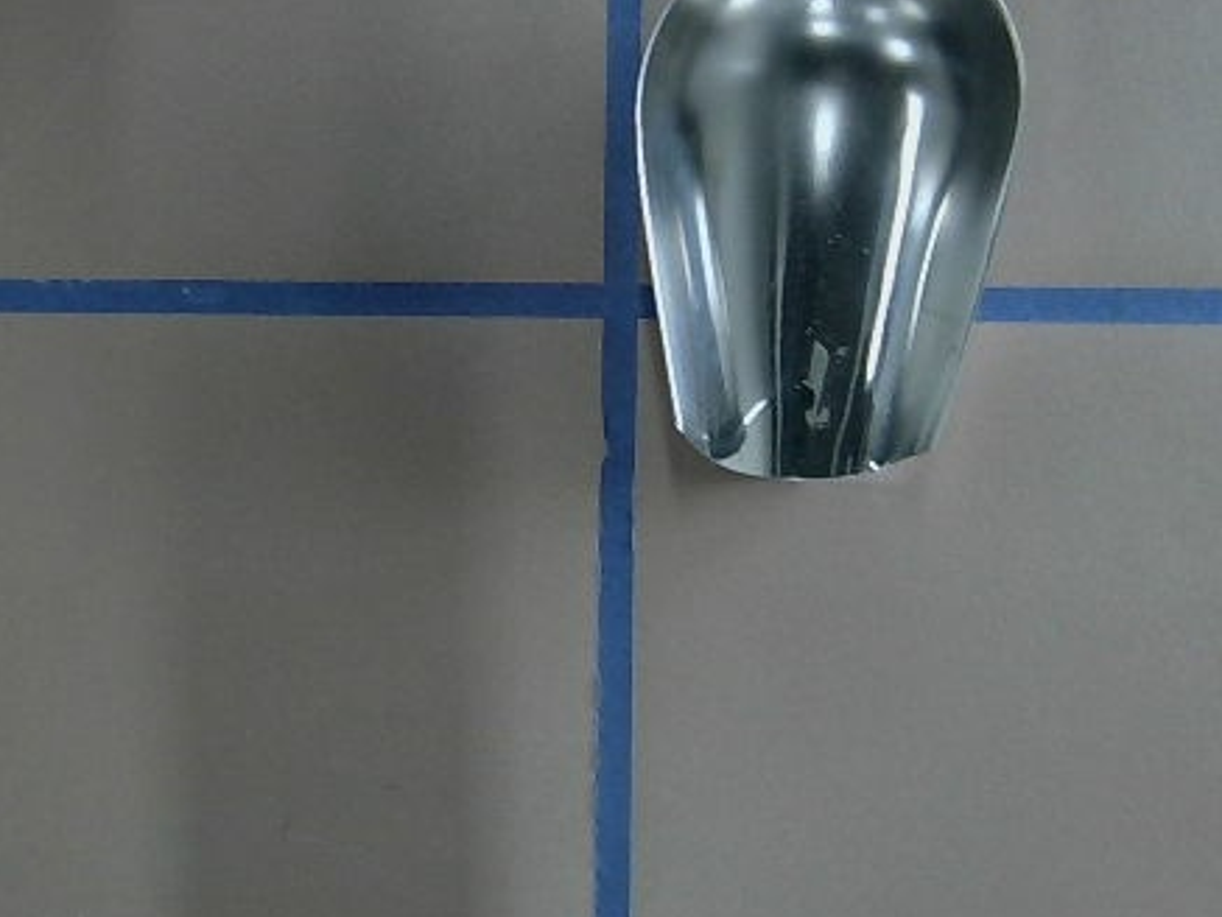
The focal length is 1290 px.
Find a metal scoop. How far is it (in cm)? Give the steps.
Position in the image: (829, 82)
Edge pixels: (641, 78), (1019, 78)
Apparent span = 1019 - 641 = 378 px
Physical span ≈ 9.4 cm
Distance from the camera = focal length · physical span / apparent span = 1290 · 9.4 / 378 = 32.1 cm
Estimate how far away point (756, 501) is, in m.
0.365
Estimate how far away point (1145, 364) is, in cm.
36.0
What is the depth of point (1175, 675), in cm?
35.5
